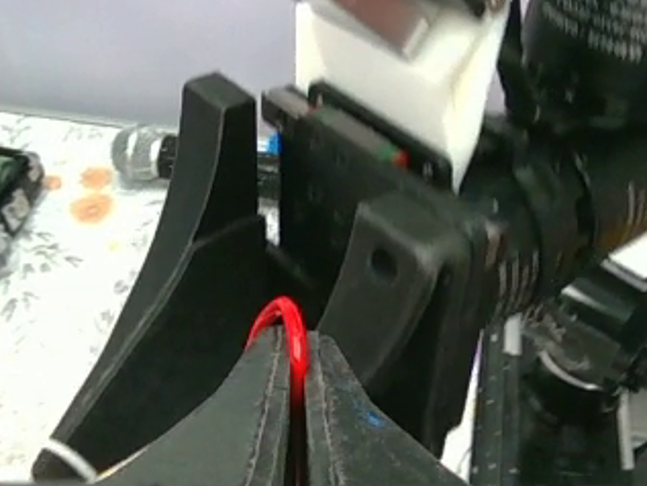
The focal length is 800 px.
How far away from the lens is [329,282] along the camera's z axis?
0.705ft

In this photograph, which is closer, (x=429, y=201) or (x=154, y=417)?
(x=429, y=201)

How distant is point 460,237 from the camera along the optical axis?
16.3 cm

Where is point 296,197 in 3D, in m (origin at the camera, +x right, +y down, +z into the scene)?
(-0.007, -0.012, 0.212)

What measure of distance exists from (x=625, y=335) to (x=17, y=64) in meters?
0.644

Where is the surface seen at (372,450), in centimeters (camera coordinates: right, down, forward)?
(0.5, 2.3, 8.9)

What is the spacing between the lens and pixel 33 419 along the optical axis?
557mm

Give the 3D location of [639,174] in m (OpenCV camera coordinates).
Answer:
(0.093, -0.020, 0.237)

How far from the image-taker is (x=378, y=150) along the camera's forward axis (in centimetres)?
18.4

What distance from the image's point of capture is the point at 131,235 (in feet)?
2.231

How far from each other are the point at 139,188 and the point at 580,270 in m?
0.547

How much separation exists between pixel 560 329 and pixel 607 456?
12.2 centimetres

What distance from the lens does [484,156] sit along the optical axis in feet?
0.711

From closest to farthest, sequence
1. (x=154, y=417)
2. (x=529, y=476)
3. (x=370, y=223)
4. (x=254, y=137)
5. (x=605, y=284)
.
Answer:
(x=370, y=223)
(x=254, y=137)
(x=154, y=417)
(x=605, y=284)
(x=529, y=476)

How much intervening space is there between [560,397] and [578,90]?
0.364 metres

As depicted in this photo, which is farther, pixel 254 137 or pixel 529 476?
pixel 529 476

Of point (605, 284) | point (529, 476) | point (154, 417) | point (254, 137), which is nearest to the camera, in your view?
point (254, 137)

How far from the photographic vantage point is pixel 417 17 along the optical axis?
0.533ft

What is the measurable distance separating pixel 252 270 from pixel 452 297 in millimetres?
76

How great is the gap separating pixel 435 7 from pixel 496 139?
0.067m

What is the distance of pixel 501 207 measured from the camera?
207 mm

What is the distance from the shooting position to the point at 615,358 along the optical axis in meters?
0.462

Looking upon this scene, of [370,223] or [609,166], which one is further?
[609,166]
